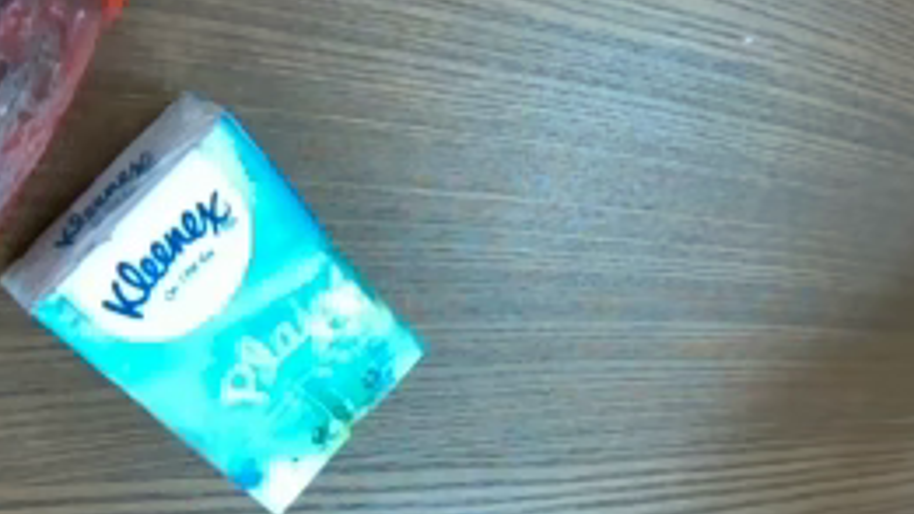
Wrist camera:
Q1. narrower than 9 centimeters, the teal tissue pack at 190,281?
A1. Yep.

